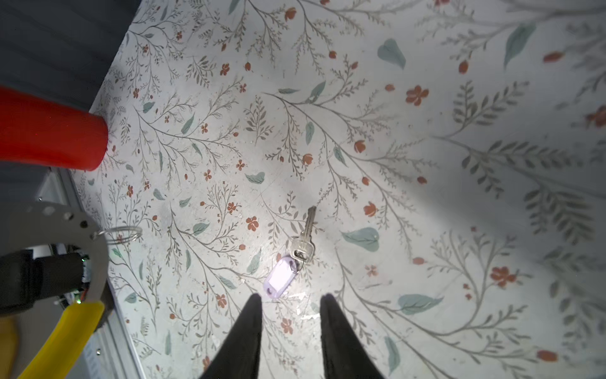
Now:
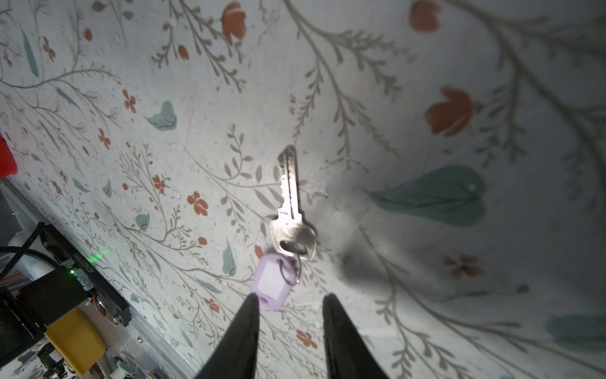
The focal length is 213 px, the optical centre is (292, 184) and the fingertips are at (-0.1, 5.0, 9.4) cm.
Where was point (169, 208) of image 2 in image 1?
[229, 223]
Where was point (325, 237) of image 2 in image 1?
[318, 251]
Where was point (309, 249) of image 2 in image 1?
[308, 257]
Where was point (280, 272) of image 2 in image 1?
[288, 269]
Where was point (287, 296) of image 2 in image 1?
[285, 289]
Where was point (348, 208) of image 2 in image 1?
[332, 238]
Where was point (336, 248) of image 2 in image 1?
[322, 258]
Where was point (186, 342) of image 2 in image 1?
[164, 349]
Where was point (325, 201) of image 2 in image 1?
[323, 233]
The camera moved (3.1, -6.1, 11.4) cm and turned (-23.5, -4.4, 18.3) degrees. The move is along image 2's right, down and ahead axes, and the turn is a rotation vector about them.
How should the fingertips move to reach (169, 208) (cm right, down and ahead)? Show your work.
Match in image 1: (229, 223)
Lens distortion: small
Corrected for the turn = (229, 223) rotated by (23.5, 4.4, -18.3) degrees = (248, 151)
Shift in x = 248 - 169 = 79 px
Pixels from centre = 248 - 292 = -44 px
Depth = (focal length * move right - pixels from centre * move ahead) / shift = (213 * 3.1 - (-44) * 11.4) / 79 = (660.3 - (-501.6)) / 79 = 1161.9 / 79 = 14.7 cm
Right of the camera = (x - centre x) * depth / focal length = (169 - 292) * 14.7 / 213 = -8.5 cm
Down from the camera = (y - centre y) * depth / focal length = (208 - 184) * 14.7 / 213 = 1.7 cm
Offset = (right, down, depth) - fingertips = (-8.5, 1.7, 14.7) - (-0.1, 5.0, 9.4) = (-8.4, -3.3, 5.3) cm
Between the fingers? no
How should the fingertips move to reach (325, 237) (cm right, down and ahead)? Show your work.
Match in image 1: (318, 251)
Lens distortion: small
Corrected for the turn = (318, 251) rotated by (23.5, 4.4, -18.3) degrees = (339, 149)
Shift in y = 149 - 237 = -88 px
Pixels from centre = 149 - 184 = -35 px
Depth = (focal length * move down - pixels from centre * move ahead) / shift = (213 * (-6.1) - (-35) * 11.4) / (-88) = (-1299.3 - (-399)) / (-88) = -900.3 / (-88) = 10.2 cm
Right of the camera = (x - centre x) * depth / focal length = (325 - 292) * 10.2 / 213 = 1.6 cm
Down from the camera = (y - centre y) * depth / focal length = (237 - 184) * 10.2 / 213 = 2.5 cm
Offset = (right, down, depth) - fingertips = (1.6, 2.5, 10.2) - (-0.1, 5.0, 9.4) = (1.7, -2.5, 0.8) cm
Between the fingers? no
